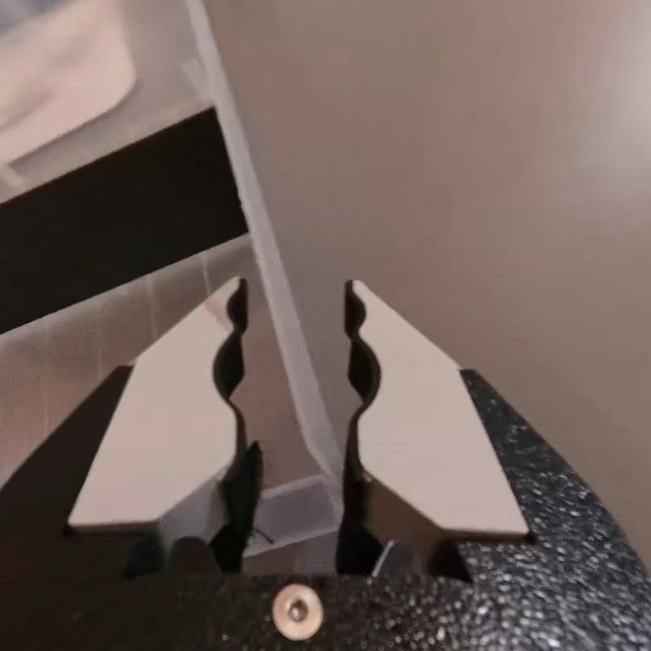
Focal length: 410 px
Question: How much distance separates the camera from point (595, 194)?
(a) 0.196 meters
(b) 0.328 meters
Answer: (a)

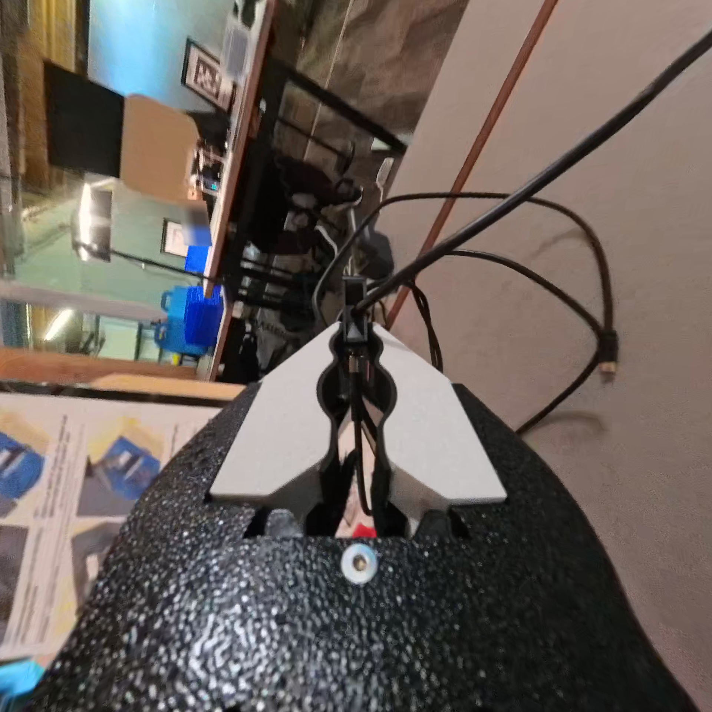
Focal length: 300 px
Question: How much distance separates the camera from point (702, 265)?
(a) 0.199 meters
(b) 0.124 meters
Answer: (a)

